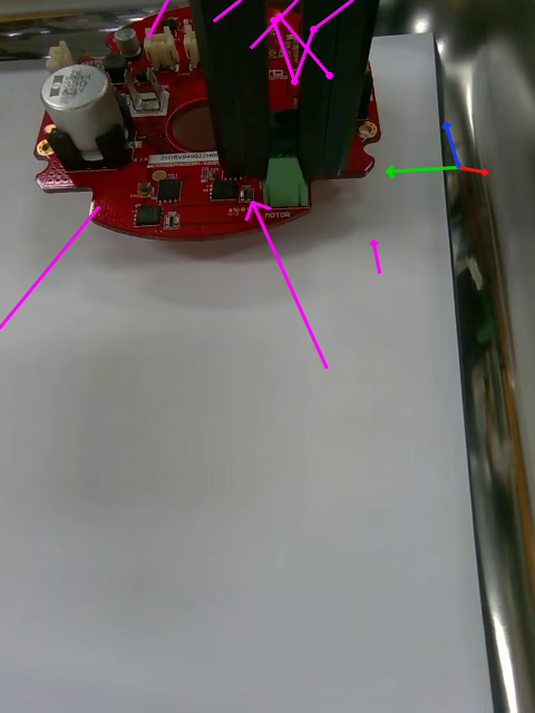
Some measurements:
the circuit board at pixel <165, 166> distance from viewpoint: 11 cm.
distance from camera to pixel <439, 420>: 9 cm.
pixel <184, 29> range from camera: 12 cm.
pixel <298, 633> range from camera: 8 cm.
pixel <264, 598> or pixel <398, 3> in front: Pixel <264, 598>.
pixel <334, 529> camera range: 8 cm.
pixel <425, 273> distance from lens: 11 cm.
